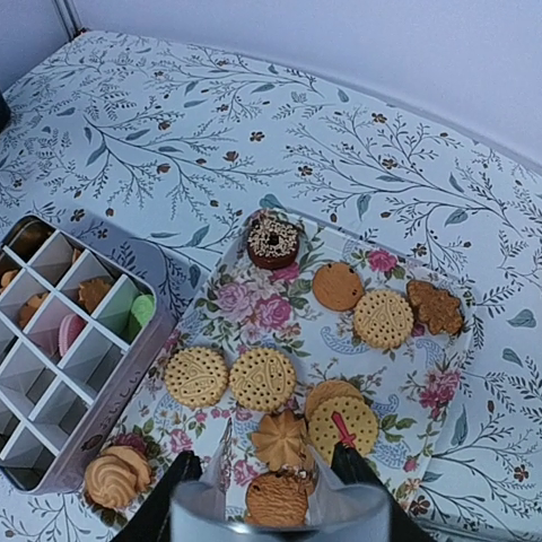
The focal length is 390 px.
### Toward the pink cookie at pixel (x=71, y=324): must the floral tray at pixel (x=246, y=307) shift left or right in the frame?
left

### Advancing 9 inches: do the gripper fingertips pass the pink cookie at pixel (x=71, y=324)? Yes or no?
Yes

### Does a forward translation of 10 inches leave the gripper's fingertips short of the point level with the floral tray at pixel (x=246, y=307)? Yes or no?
No

